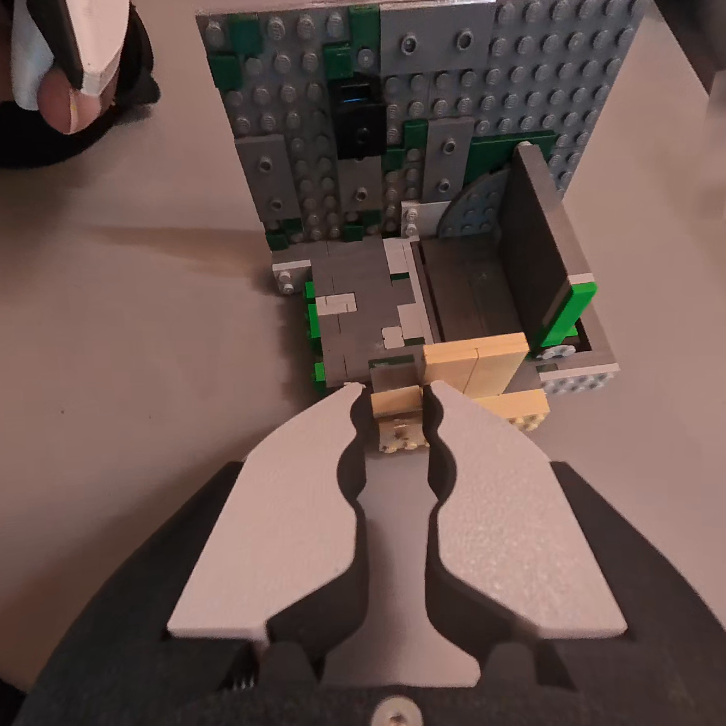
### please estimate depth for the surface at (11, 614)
Somewhere near 134 millimeters.

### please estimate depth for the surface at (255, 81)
Somewhere near 145 millimeters.

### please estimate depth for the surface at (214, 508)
Somewhere near 83 millimeters.

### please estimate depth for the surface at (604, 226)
Somewhere near 276 millimeters.

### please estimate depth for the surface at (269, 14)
Somewhere near 132 millimeters.

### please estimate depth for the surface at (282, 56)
Somewhere near 139 millimeters.

